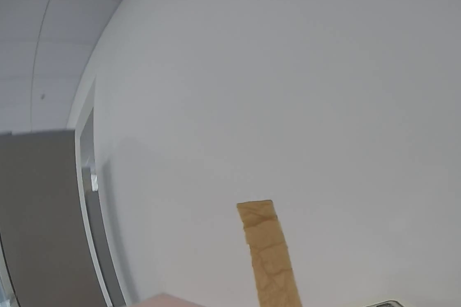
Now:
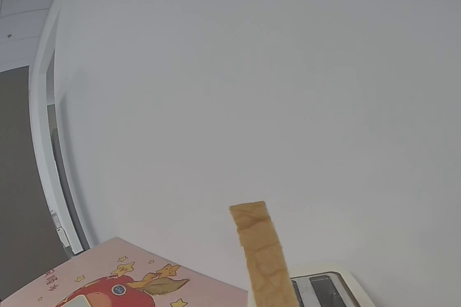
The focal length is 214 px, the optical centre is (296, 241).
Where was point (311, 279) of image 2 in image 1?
[378, 306]
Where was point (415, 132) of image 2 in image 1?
[436, 192]
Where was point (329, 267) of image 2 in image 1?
[387, 297]
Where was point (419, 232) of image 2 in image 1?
[449, 263]
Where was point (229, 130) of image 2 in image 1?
[294, 199]
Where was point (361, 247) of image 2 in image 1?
[407, 282]
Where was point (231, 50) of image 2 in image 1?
[292, 138]
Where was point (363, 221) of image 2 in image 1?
[407, 260]
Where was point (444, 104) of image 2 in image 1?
[453, 169]
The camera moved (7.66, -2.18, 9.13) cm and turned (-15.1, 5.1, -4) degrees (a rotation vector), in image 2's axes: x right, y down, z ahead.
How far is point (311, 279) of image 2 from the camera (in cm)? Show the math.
Same point in image 1: (378, 306)
Lens distortion: too large to triangulate
Depth ~ 25.3 cm
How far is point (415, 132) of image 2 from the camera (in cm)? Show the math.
Same point in image 1: (436, 192)
Lens distortion: too large to triangulate
Depth ~ 21.0 cm
